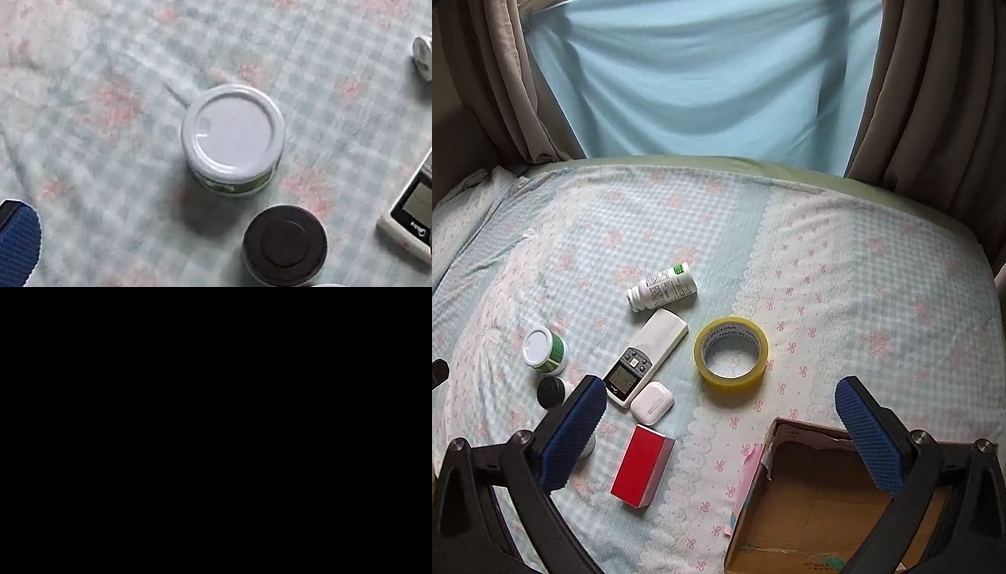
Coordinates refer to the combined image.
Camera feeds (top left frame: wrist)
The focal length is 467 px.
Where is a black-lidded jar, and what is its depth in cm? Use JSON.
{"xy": [285, 245], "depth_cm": 27.4}
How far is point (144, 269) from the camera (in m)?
0.30
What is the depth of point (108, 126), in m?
0.36
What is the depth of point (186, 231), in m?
0.32
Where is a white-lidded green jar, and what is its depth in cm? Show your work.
Position in the image: (233, 139)
Edge pixels: (181, 140), (284, 140)
Size in pixels = 284 − 181 = 103 px
True size ≈ 6.7 cm
Distance from the camera = focal length × true size ÷ size in pixels = 467 × 6.7 ÷ 103 = 30.4 cm
